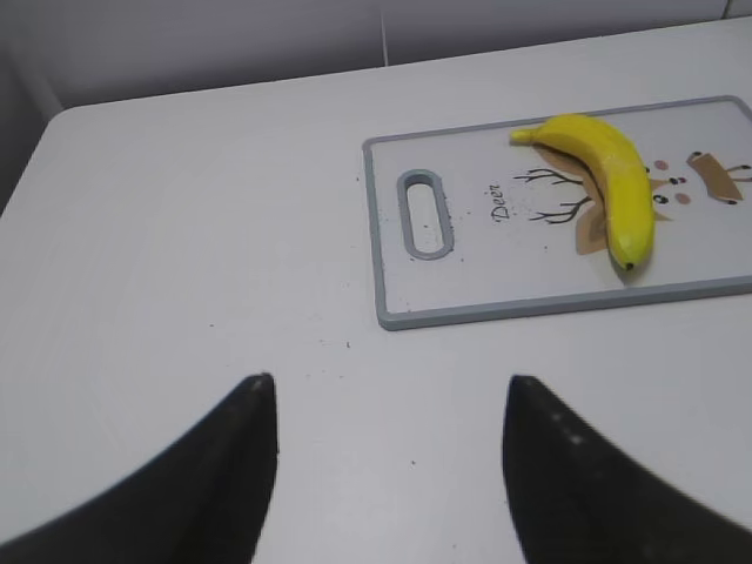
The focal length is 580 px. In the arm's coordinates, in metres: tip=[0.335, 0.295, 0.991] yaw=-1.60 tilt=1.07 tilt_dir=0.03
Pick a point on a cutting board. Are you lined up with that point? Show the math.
Cutting board: at (489, 229)
Where the gripper would land if lowered vertically: below the picture
Error right in the picture ≈ 0.062 m
Error up in the picture ≈ 0.274 m
Picture right, in the arm's axes = (cos(yaw), sin(yaw)) = (cos(-1.60), sin(-1.60)) = (-0.029, -1.000)
Picture up, in the arm's axes = (-sin(yaw), cos(yaw)) = (1.000, -0.029)
Move = error right × picture right + error up × picture up = 0.062 × (-0.029, -1.000) + 0.274 × (1.000, -0.029) = (0.272, -0.070) m
New position = tip + move = (0.335, 0.295) + (0.272, -0.070) = (0.607, 0.225) m
Length of the move = √(0.272² + (-0.070)²) = 0.281 m
Lined up (within 0.02 m)? 0.281 ≥ 0.02, so no
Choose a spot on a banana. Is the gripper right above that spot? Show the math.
Banana: at (585, 138)
Where the gripper would land if lowered vertically: below the picture
Error right in the picture ≈ 0.149 m
Error up in the picture ≈ 0.349 m
Picture right, in the arm's axes = (cos(yaw), sin(yaw)) = (cos(-1.60), sin(-1.60)) = (-0.029, -1.000)
Picture up, in the arm's axes = (-sin(yaw), cos(yaw)) = (1.000, -0.029)
Move = error right × picture right + error up × picture up = 0.149 × (-0.029, -1.000) + 0.349 × (1.000, -0.029) = (0.345, -0.159) m
New position = tip + move = (0.335, 0.295) + (0.345, -0.159) = (0.680, 0.136) m
Length of the move = √(0.345² + (-0.159)²) = 0.380 m
Lined up (within 0.02 m)? 0.380 ≥ 0.02, so no
